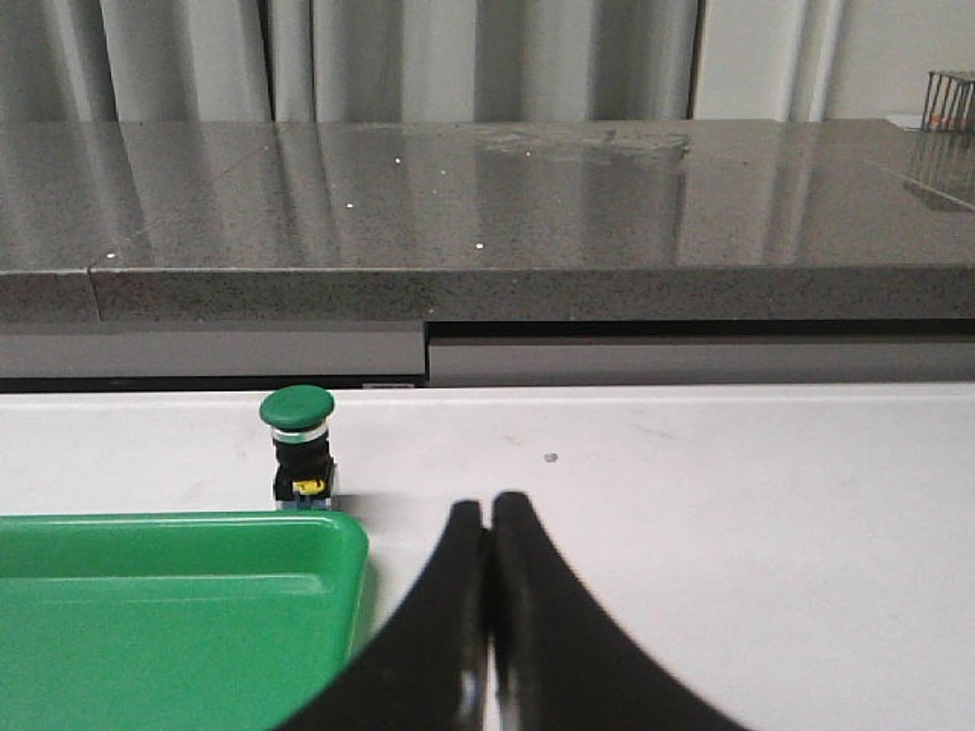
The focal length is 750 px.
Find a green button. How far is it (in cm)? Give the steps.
Pixel: (296, 407)
Opposite edges: (261, 408), (332, 408)
Size in the image = 332 − 261 = 71 px
Real size ≈ 3.7 cm
Depth = focal length × real size / size in the image = 750 × 3.7 / 71 = 39.1 cm
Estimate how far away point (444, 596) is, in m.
0.084
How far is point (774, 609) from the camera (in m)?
0.373
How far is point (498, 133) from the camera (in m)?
0.993
